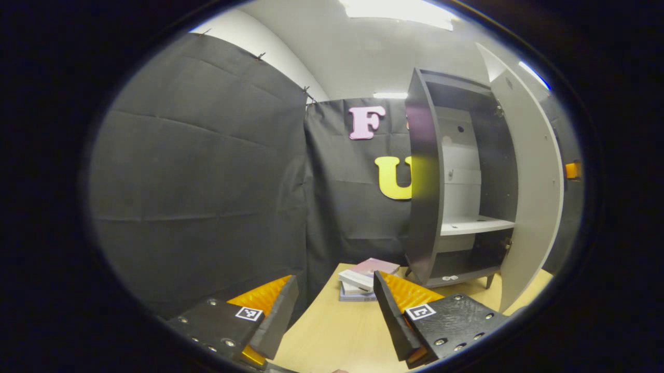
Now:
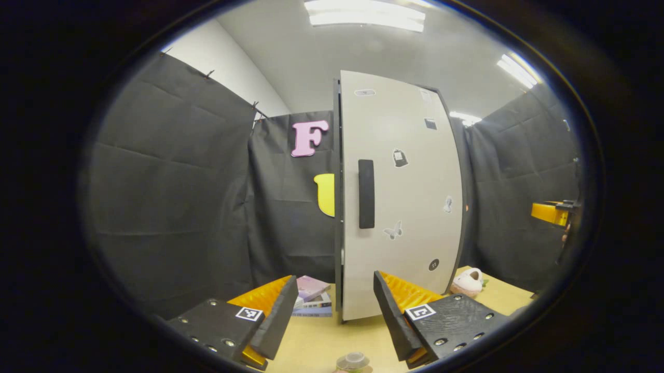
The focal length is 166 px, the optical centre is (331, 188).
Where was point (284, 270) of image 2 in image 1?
[342, 253]
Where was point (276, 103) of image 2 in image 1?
[318, 91]
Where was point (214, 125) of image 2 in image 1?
[271, 104]
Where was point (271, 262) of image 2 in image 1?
[328, 245]
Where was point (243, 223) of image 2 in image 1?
[301, 204]
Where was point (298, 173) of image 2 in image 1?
[358, 155]
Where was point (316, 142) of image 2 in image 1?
[375, 126]
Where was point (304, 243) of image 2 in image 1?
[365, 226]
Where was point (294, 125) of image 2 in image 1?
[351, 109]
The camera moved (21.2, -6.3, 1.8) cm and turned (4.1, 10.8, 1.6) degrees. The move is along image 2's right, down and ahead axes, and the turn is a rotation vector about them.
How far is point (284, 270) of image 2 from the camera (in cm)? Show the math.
In image 1: (342, 253)
Lens distortion: too large to triangulate
Depth ≈ 99.1 cm
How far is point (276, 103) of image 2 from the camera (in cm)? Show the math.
In image 1: (318, 91)
Lens distortion: too large to triangulate
Depth ≈ 256.3 cm
